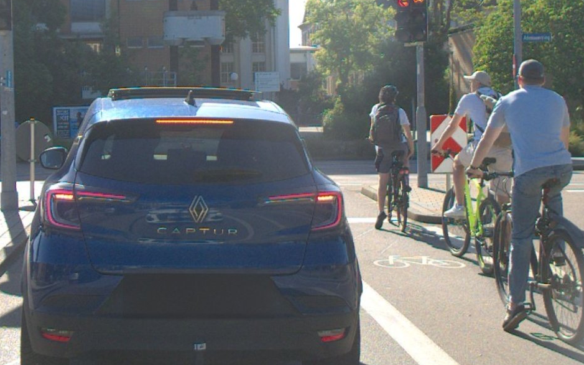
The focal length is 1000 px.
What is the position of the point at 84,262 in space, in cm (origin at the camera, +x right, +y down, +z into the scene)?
(-99, 37, 479)

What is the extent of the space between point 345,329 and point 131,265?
113cm

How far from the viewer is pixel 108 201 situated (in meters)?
4.71

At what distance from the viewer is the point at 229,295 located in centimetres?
492

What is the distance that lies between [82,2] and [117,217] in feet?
248

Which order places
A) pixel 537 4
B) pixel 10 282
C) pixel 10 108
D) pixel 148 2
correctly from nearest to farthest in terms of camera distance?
pixel 10 282, pixel 537 4, pixel 10 108, pixel 148 2

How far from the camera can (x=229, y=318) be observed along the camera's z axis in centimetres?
490

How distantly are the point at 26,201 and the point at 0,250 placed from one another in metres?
5.09

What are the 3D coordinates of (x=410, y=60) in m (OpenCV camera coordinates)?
(4.65, -4.59, 39.91)

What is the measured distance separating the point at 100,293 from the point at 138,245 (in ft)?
0.93

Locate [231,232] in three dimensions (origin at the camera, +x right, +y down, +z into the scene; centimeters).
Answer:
(-29, 23, 489)

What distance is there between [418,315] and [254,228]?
297 cm

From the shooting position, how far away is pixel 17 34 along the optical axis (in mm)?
51272

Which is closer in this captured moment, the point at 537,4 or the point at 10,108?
the point at 537,4

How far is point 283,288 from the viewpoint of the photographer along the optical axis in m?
4.89

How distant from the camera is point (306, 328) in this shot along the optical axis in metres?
4.93

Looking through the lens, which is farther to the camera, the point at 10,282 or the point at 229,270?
the point at 10,282

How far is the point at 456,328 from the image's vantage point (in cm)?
730

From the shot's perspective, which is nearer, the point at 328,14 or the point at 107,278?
the point at 107,278

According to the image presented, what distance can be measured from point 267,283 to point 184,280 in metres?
0.40

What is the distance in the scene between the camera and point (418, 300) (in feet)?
26.7

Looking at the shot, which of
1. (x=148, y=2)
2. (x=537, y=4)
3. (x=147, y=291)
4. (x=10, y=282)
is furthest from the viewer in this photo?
(x=148, y=2)

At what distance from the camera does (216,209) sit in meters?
4.80
